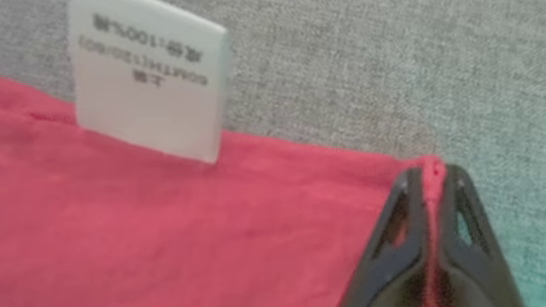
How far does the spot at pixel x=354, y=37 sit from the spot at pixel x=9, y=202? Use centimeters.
8 centimeters
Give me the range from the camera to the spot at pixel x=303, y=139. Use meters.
0.12 meters
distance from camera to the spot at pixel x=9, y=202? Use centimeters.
11 centimeters
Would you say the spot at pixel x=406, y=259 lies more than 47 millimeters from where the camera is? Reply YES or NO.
YES
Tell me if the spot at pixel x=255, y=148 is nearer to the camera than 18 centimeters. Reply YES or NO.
YES
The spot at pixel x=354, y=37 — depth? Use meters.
0.12 meters
